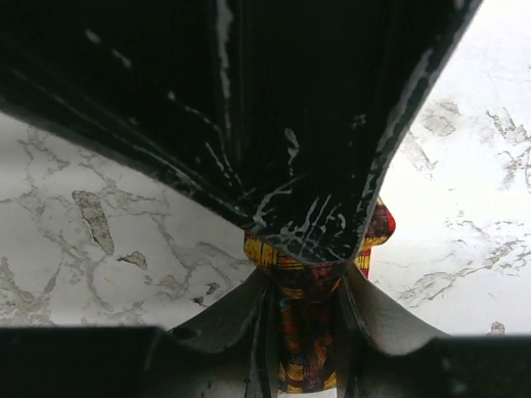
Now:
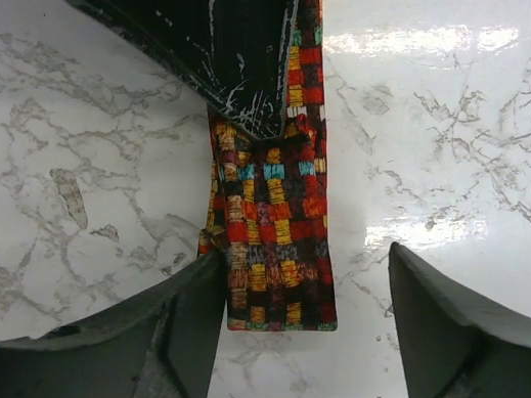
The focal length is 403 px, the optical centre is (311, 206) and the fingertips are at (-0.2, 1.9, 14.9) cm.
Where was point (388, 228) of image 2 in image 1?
[443, 264]
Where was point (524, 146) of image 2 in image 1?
out of view
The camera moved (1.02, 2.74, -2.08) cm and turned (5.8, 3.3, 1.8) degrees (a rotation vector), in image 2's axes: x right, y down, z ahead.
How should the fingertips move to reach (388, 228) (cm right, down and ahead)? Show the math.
In image 1: (443, 264)
Lens distortion: small
Without the rotation = (443, 264) rotated by (-5.8, -3.3, -1.8) degrees = (422, 301)
Shift in y = 301 - 228 = 73 px
Pixels from centre = 301 - 206 = 95 px
Depth = (focal length * move down - pixels from centre * move ahead) / shift = (403 * 2.74 - 95 * (-2.08)) / 73 = (1104.22 - (-197.6)) / 73 = 1301.82 / 73 = 17.8 cm
Right of the camera = (x - centre x) * depth / focal length = (388 - 311) * 17.8 / 403 = 3.4 cm
Down from the camera = (y - centre y) * depth / focal length = (228 - 206) * 17.8 / 403 = 1.0 cm
From the fingertips = (right, down, depth) - fingertips = (3.4, 1.0, 17.8) - (-0.2, 1.9, 14.9) = (3.6, -0.9, 2.9) cm
Is that point where the fingertips would close? no
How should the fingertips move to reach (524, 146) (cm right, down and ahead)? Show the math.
In image 1: out of view, so can't triangulate
Depth ~ 18.0 cm
Right of the camera = (x - centre x) * depth / focal length = (524 - 311) * 18.0 / 403 = 9.5 cm
Down from the camera = (y - centre y) * depth / focal length = (146 - 206) * 18.0 / 403 = -2.7 cm
From the fingertips = (right, down, depth) - fingertips = (9.5, -2.7, 18.0) - (-0.2, 1.9, 14.9) = (9.7, -4.6, 3.1) cm
Is that point where the fingertips would close? no
